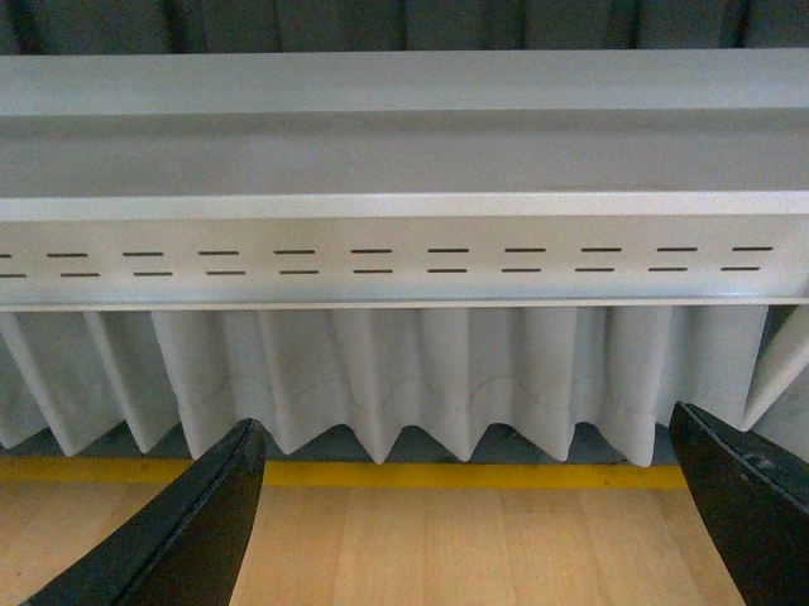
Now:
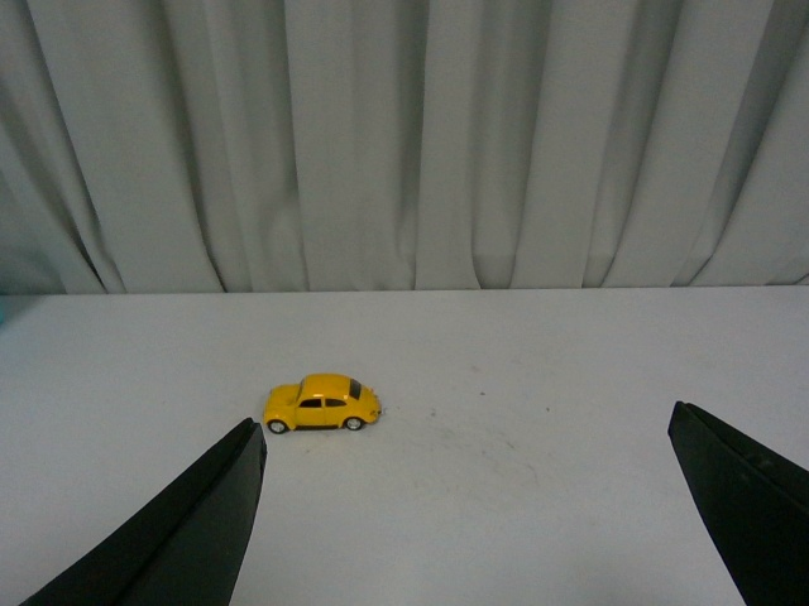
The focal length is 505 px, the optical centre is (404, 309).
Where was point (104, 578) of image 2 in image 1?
on the gripper
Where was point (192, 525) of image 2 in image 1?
on the gripper
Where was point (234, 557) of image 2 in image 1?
on the gripper
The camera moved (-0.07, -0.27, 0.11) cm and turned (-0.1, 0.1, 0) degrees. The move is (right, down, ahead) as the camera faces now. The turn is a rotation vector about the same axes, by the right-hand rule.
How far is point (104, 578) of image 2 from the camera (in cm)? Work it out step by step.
In image 1: it moves with the camera, so can't triangulate
Depth ≈ 6.6 cm
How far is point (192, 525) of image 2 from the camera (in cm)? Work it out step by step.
In image 1: it moves with the camera, so can't triangulate
Depth ≈ 7.8 cm
